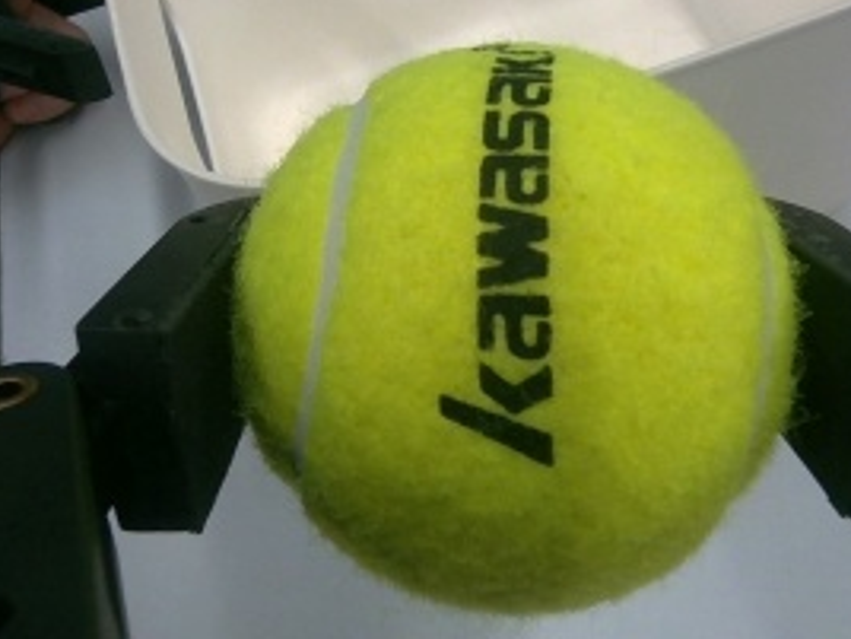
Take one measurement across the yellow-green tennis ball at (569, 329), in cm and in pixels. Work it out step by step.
Real size ≈ 6.2 cm
Edges: (239, 329), (792, 329)
Size in pixels = 792 - 239 = 553 px
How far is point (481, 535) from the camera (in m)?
0.065
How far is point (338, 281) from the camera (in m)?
0.068
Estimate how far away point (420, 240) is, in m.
0.067
